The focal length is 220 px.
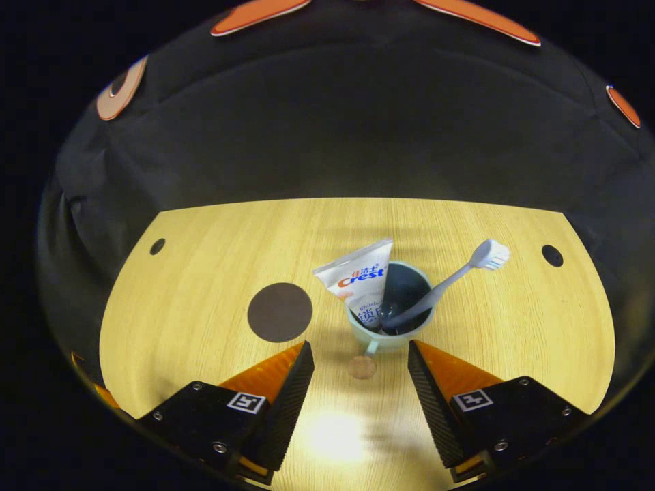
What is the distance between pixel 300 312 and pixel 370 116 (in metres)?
0.276

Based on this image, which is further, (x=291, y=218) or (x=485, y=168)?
(x=291, y=218)

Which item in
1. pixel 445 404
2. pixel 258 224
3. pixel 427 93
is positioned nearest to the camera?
pixel 445 404

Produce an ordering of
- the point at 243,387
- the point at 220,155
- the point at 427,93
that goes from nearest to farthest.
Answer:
the point at 243,387, the point at 427,93, the point at 220,155

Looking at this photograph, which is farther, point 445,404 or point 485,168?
point 485,168

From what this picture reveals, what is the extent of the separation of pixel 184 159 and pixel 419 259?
1.408 ft

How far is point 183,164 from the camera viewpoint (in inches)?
12.16

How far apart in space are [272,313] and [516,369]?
1.054 ft

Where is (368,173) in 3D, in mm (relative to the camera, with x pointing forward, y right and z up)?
(310, 58, 123)

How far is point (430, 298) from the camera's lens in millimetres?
142

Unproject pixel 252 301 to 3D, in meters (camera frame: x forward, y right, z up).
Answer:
(0.270, -0.101, -0.082)

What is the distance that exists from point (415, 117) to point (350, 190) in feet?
0.587

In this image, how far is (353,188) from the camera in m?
0.347

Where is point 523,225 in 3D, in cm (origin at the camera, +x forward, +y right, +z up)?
(28.7, 36.3, 4.8)

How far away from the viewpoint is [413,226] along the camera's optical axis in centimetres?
32.3

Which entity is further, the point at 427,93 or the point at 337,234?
the point at 337,234

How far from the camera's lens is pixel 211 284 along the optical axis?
0.298 metres

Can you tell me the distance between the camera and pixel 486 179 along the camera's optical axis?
0.866 feet

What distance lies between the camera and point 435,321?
222mm

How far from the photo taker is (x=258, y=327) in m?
0.245

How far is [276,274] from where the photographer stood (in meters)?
0.294

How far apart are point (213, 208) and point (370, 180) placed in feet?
1.071
